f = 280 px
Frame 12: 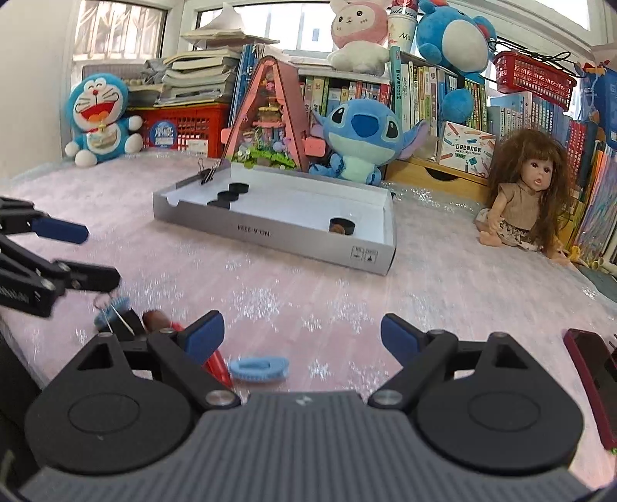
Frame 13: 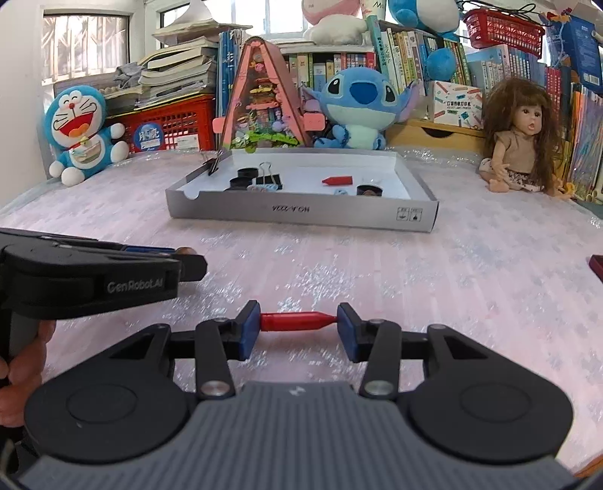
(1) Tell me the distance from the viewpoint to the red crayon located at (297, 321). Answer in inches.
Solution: 5.6 inches, roughly.
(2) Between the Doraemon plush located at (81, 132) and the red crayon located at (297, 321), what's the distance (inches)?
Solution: About 26.9 inches, straight-line.
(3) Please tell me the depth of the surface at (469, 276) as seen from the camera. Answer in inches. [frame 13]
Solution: 8.3 inches, roughly.
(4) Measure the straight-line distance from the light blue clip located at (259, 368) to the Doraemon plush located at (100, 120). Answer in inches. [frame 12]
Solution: roughly 28.2 inches
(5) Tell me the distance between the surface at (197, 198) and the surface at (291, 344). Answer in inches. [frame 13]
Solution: Somewhere around 7.9 inches.
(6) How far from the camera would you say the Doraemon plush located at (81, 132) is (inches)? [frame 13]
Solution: It's about 19.0 inches away.
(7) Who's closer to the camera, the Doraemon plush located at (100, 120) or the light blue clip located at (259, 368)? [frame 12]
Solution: The light blue clip is in front.
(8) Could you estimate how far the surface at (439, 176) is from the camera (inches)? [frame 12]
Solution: 21.3 inches or so.
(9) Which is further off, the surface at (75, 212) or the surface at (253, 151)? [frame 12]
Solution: Farther: the surface at (253, 151)
